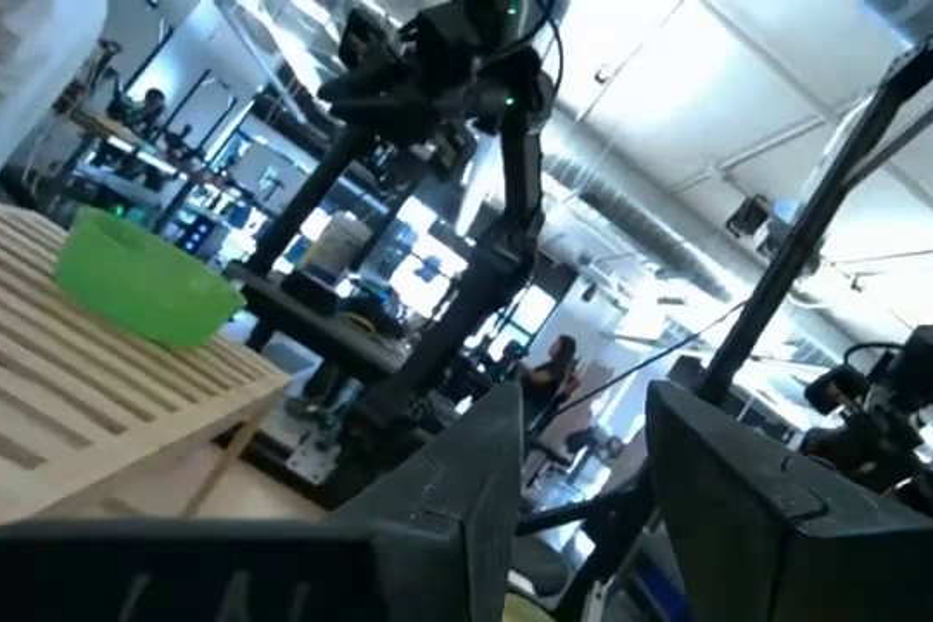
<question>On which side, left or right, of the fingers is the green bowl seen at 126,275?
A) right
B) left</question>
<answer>B</answer>
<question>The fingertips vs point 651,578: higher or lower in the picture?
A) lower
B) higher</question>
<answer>B</answer>
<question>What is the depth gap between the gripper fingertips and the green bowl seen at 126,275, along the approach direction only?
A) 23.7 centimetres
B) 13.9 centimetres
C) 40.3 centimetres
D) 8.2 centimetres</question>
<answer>A</answer>
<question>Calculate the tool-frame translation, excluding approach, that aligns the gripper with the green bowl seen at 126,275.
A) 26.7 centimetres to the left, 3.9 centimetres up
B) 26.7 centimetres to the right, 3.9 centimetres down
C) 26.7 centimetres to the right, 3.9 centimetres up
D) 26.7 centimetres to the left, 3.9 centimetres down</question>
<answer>D</answer>
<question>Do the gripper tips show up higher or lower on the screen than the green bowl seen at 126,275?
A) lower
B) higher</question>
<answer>A</answer>
